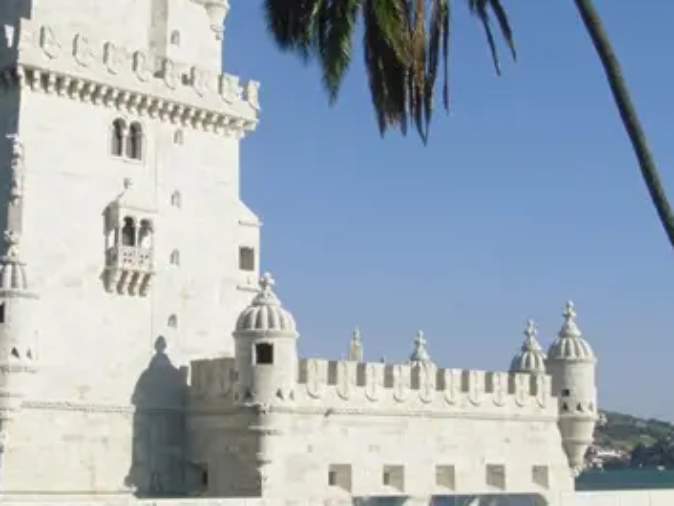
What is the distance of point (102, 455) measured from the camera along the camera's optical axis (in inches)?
1594

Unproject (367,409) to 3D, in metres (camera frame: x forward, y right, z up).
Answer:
(42.79, 1.00, -5.20)

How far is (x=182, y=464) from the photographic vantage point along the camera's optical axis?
42302 millimetres

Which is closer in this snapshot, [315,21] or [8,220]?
[315,21]

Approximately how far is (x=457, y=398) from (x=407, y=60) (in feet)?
80.5

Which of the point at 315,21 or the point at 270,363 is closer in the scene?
the point at 315,21

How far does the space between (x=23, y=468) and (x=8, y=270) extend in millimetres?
6023

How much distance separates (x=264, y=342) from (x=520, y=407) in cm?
1226

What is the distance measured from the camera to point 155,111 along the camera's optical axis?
4357 cm

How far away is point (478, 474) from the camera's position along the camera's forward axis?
151 ft

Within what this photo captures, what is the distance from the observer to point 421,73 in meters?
23.1

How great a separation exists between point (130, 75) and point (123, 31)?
2.30 m

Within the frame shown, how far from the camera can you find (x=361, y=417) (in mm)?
42638

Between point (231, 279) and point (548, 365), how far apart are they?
1323cm

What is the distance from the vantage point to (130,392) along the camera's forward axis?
41.5 m

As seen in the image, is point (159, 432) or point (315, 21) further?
point (159, 432)

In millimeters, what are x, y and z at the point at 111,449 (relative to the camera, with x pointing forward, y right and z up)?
(40645, -7180, -6261)

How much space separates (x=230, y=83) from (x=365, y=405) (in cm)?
1263

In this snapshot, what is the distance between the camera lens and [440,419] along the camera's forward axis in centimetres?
4506

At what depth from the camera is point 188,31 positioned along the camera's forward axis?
4562 cm

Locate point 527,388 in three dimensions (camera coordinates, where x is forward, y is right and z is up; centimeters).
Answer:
(4826, 711, -505)
